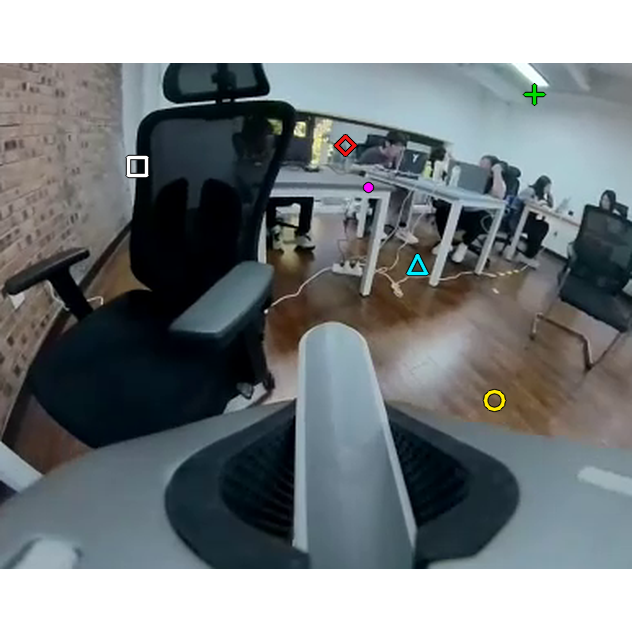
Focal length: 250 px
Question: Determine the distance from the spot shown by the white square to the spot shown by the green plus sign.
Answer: Best guess: 5.16 m.

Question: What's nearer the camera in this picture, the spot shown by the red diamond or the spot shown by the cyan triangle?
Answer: Pretty sure it's the spot shown by the cyan triangle.

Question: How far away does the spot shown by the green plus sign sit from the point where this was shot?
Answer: 2.04 m, roughly.

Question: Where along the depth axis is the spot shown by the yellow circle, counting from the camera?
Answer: 0.99 m, roughly.

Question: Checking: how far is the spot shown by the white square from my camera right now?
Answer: 0.58 m, roughly.

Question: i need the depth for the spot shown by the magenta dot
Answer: The depth is 1.15 m.

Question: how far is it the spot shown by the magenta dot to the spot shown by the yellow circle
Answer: 1.23 m or so.

